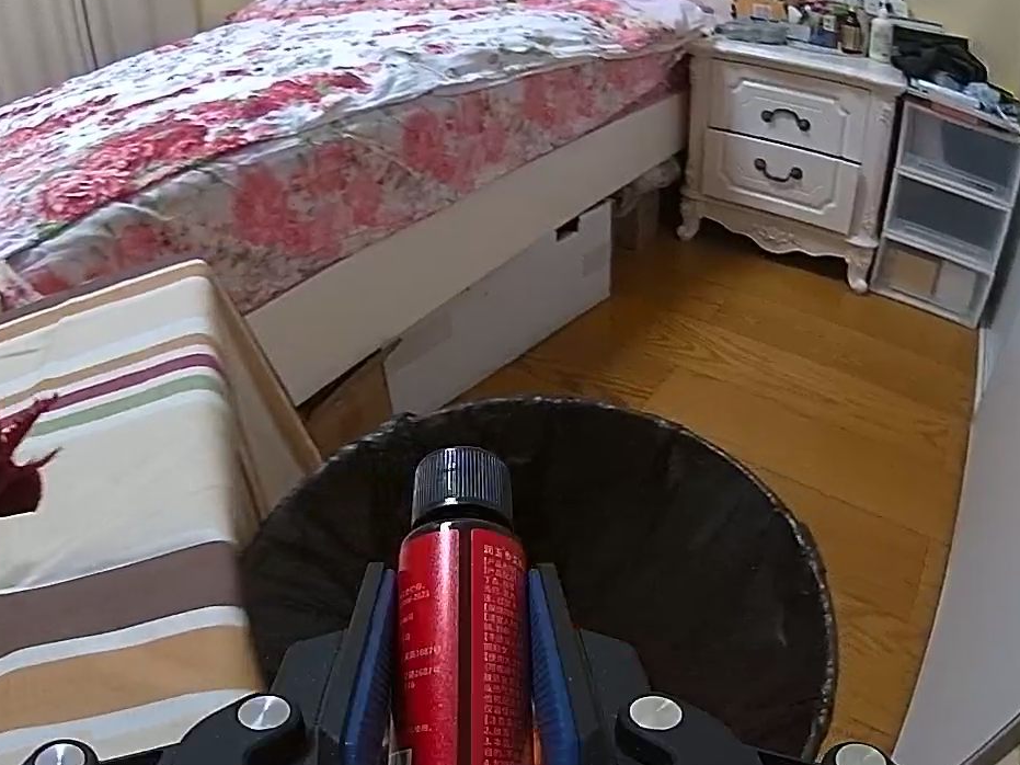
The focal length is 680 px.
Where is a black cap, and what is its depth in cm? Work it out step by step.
Pixel: (463, 483)
Endpoints: (413, 486), (509, 483)
Size in pixels = √((509 − 413)² + (486 − 483)²) = 96 px
Actual size ≈ 1.8 cm
Depth = focal length × actual size / size in pixels = 680 × 1.8 / 96 = 12.8 cm
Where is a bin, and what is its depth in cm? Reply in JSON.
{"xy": [692, 523], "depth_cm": 34.3}
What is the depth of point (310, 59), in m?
0.987
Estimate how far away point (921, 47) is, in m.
1.157
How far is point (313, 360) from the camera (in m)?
0.919
